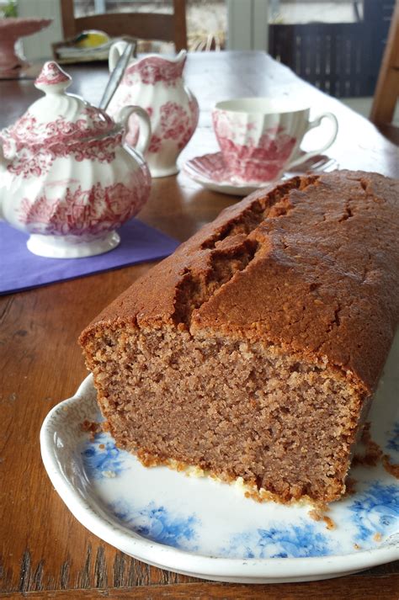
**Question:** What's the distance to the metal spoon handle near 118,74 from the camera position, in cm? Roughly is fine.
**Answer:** Its depth is about 91cm.

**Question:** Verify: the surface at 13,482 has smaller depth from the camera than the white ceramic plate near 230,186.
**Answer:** yes

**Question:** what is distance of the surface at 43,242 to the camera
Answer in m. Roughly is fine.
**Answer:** That's 0.83m.

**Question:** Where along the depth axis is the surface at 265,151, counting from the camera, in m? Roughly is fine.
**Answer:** It's 0.91m away.

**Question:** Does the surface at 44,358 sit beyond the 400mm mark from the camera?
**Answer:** yes

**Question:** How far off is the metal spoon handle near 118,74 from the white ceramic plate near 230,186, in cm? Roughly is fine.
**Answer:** Best guess: 14cm.

